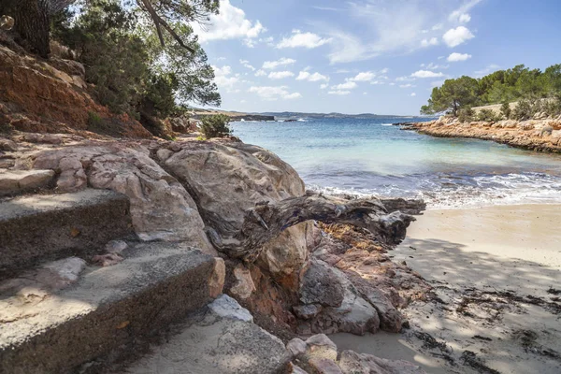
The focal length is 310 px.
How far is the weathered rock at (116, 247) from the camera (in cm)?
182.3
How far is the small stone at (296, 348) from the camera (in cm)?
206.1
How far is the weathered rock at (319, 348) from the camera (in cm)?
220.9
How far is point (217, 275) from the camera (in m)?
1.80
